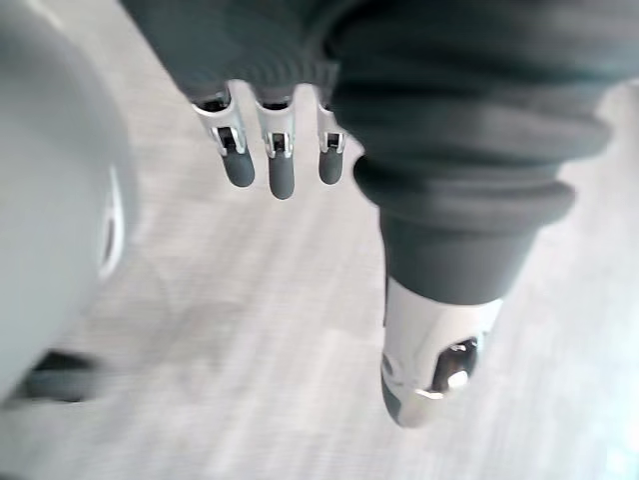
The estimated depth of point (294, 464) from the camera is 26.0 inches.
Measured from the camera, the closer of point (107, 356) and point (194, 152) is point (107, 356).
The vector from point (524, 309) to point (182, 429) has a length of 45.2 inches.
